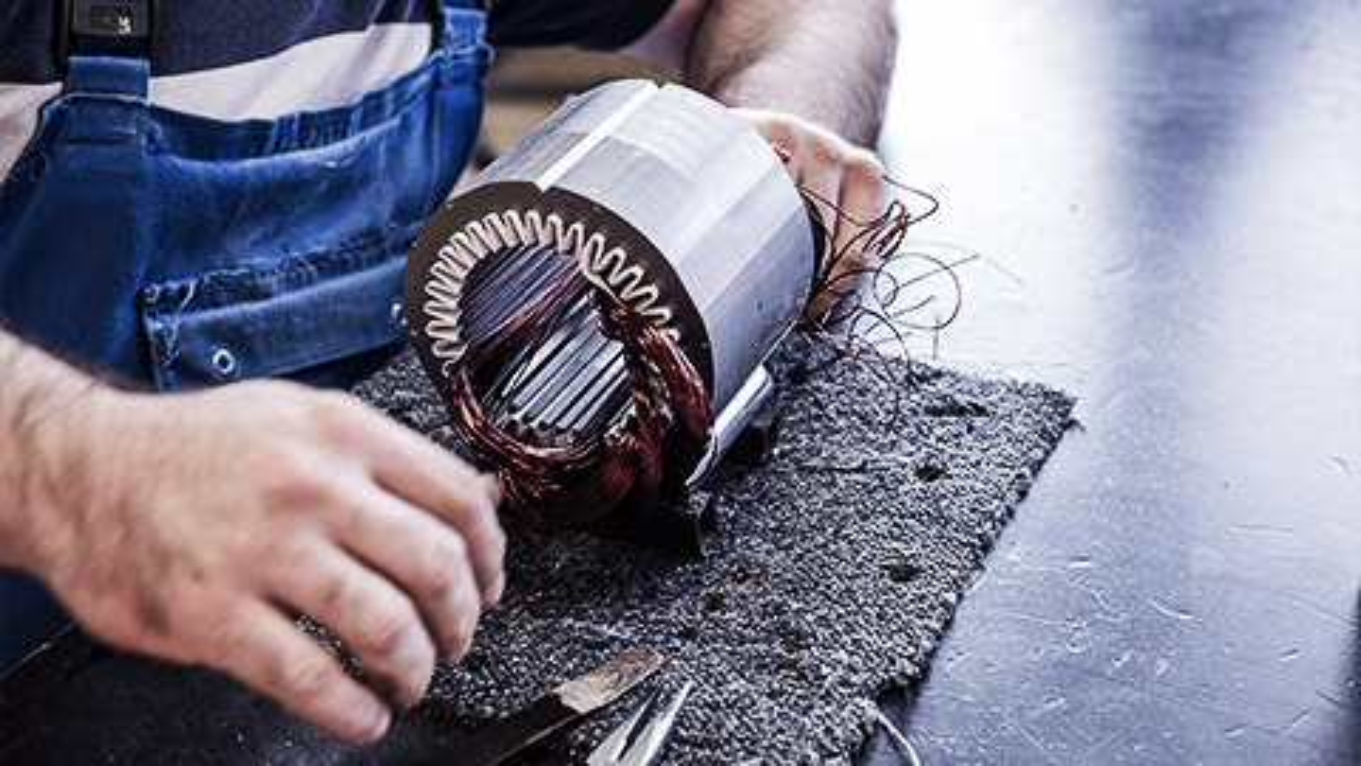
Question: What's the metal motor housing's width (millimeters)? Number only.
Answer: 159

Question: What depth would a depth sensor at the camera report for the metal motor housing (millimeters)? Number only.
Answer: 927

